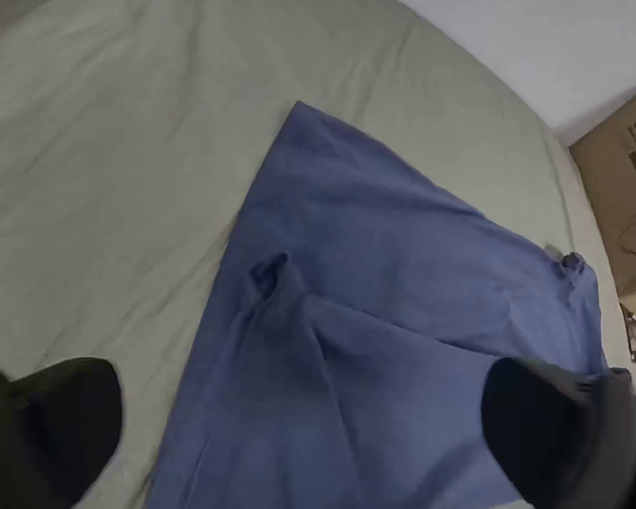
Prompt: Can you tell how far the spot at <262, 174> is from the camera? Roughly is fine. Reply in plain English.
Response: In camera coordinates, the spot at <262, 174> has a depth of 0.24 m.

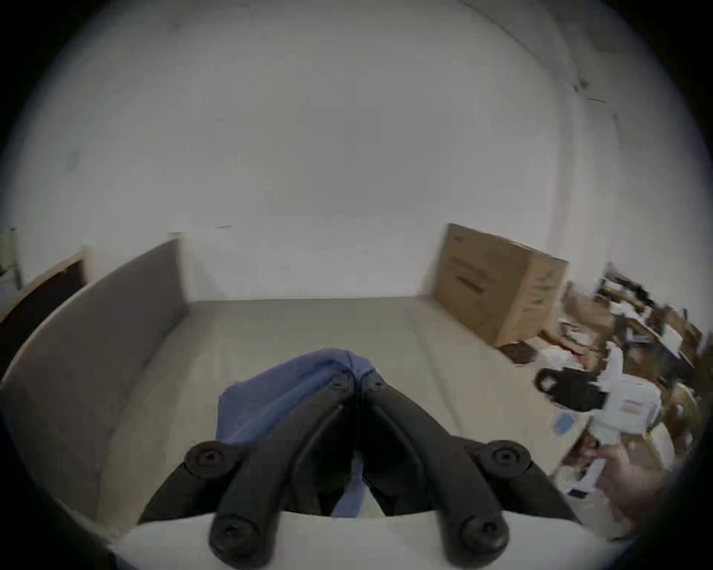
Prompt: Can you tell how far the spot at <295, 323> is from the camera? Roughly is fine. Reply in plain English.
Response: In camera coordinates, the spot at <295, 323> has a depth of 0.89 m.

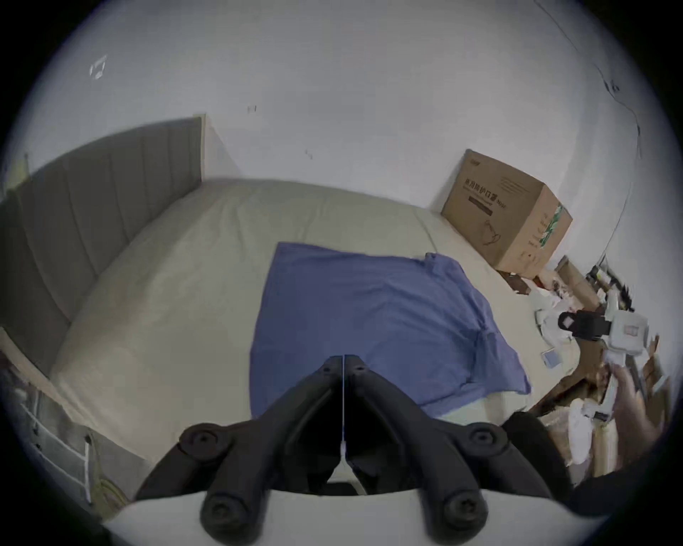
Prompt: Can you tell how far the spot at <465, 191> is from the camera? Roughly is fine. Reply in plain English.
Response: In camera coordinates, the spot at <465, 191> has a depth of 1.02 m.

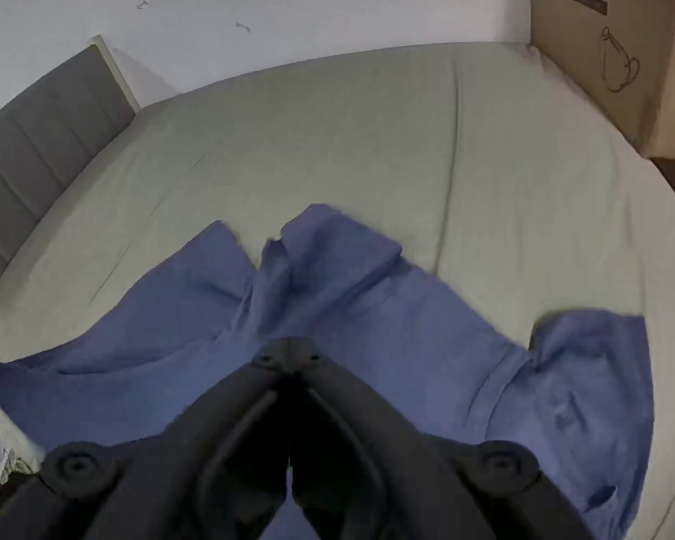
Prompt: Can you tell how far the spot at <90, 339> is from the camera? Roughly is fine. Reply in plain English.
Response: In camera coordinates, the spot at <90, 339> has a depth of 0.34 m.

